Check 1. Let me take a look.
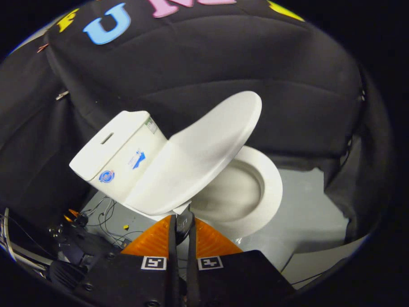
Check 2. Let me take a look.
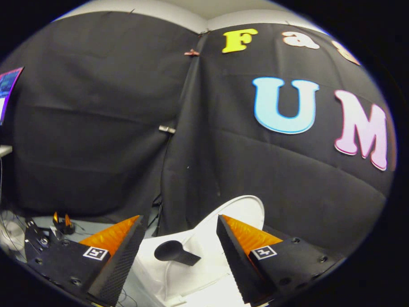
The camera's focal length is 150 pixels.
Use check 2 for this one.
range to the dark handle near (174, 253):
0.161 m
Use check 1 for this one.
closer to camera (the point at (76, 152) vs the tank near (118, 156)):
The tank near (118, 156)
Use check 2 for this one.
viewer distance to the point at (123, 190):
0.840 m
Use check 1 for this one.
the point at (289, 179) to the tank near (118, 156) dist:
0.737 m
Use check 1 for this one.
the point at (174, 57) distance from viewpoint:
0.487 m
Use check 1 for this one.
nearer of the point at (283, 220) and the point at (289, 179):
The point at (283, 220)
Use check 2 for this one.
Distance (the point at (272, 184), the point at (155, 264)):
0.566 m
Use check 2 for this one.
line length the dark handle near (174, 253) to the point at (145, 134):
0.831 m
